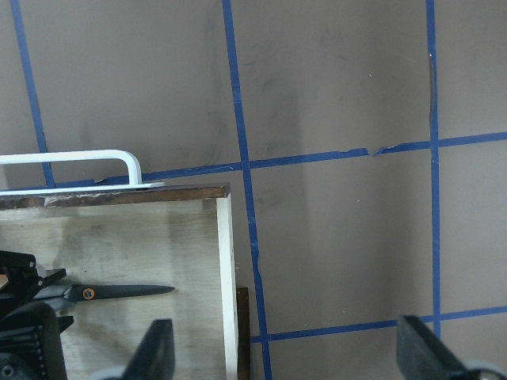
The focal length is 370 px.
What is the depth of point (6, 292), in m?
0.277
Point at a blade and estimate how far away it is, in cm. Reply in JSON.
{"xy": [80, 293], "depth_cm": 34.5}
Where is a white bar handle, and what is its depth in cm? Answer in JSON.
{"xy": [127, 157], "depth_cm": 30.8}
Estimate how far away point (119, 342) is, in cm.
35.6
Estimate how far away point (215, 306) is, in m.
0.352
